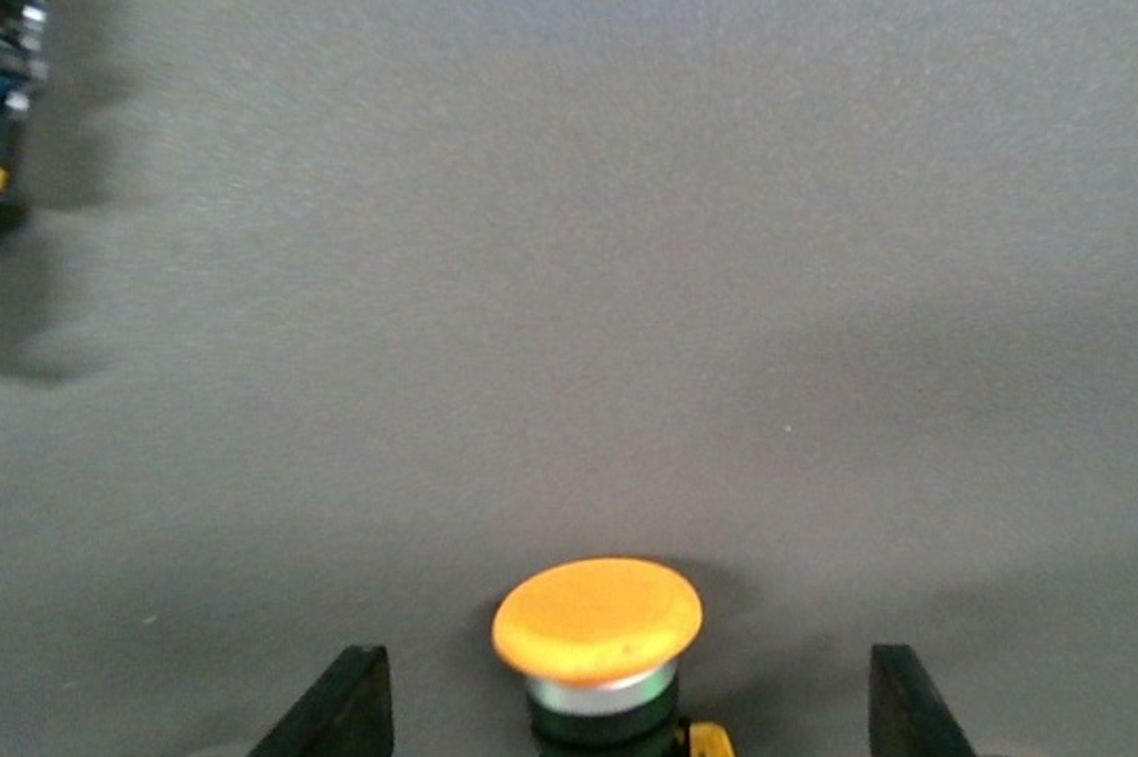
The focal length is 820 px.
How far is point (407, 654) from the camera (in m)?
0.180
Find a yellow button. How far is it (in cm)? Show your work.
Pixel: (593, 620)
Edges: (496, 621), (701, 621)
Span in pixels = 701 - 496 = 205 px
Real span ≈ 4.0 cm
Distance from the camera = focal length · real span / span in pixels = 820 · 4.0 / 205 = 16.0 cm
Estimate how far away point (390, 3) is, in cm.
15.6
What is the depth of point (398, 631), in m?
0.179
